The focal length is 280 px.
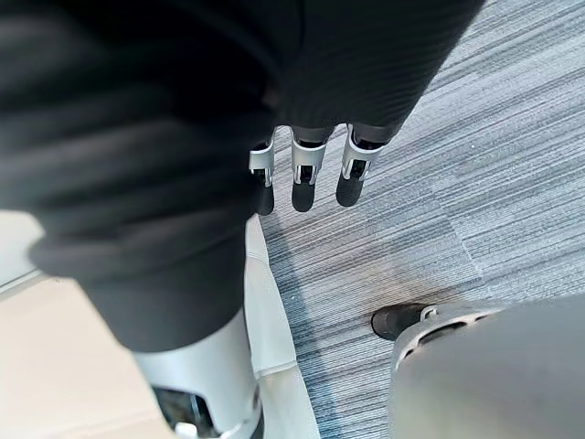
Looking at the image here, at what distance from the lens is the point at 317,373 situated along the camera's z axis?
21.54 inches

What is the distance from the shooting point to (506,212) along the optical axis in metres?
0.50

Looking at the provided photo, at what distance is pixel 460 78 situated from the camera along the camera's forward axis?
0.57 meters

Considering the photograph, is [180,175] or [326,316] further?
[326,316]

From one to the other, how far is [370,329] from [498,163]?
15.41 inches

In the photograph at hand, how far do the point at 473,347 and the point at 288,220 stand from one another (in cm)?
49.4

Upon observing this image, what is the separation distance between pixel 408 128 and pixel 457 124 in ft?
0.29

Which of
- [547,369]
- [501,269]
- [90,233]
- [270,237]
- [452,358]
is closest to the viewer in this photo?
[90,233]

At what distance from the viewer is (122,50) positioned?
0.04 meters

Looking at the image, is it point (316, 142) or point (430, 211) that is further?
point (430, 211)

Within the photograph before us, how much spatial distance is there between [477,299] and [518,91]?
404 mm

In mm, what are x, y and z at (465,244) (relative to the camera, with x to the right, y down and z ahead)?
(329, 26, 509)

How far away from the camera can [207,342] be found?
0.208ft

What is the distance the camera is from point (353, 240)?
569 millimetres

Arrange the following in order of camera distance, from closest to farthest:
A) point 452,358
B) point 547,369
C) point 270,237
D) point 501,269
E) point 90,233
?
point 90,233
point 547,369
point 452,358
point 501,269
point 270,237

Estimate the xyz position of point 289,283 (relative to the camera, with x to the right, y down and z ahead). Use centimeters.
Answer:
(0.8, 11.4, 59.3)

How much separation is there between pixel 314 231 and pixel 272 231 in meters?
0.10

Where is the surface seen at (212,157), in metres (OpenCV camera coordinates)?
(-0.014, -0.014, 0.052)

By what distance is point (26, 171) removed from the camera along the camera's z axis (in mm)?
43

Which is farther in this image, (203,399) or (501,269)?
(501,269)

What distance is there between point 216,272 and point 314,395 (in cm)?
57.7

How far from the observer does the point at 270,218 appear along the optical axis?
2.094 ft

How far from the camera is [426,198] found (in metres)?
0.54
